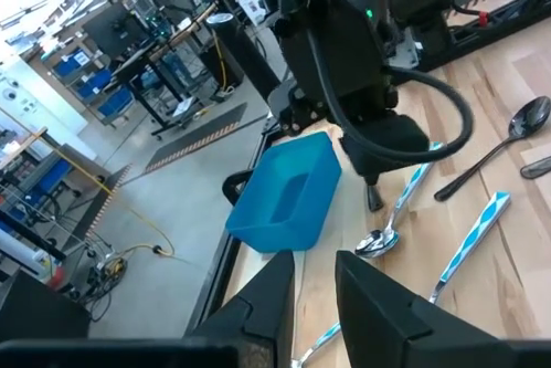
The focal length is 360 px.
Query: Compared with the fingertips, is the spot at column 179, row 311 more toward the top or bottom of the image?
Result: bottom
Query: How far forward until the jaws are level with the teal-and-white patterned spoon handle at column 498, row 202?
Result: 24.2 centimeters
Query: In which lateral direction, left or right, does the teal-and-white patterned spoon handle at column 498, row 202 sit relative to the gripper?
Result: right
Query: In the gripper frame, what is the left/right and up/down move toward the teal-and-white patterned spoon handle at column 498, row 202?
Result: right: 20.7 centimeters and down: 6.8 centimeters
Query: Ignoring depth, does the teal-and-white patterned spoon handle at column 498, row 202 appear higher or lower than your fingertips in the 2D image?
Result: higher
